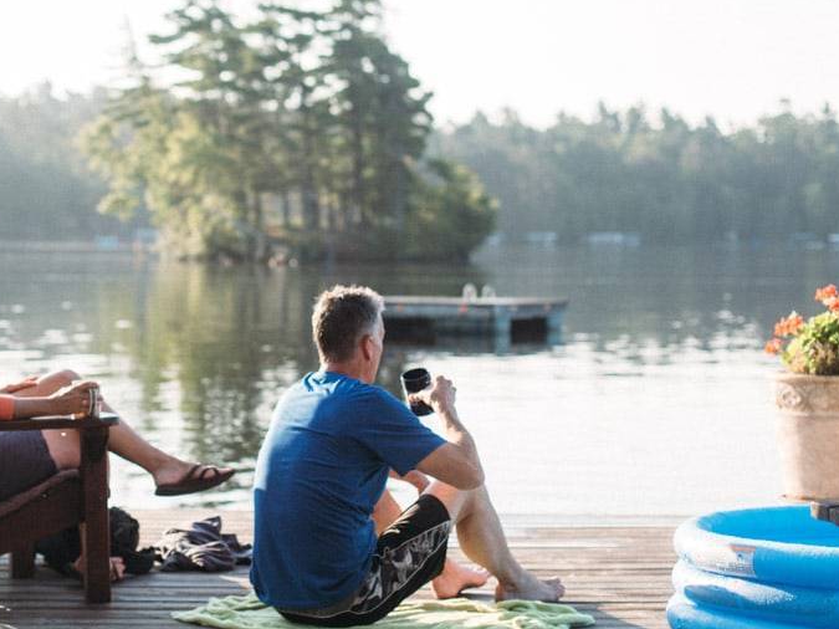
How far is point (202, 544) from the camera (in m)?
6.041
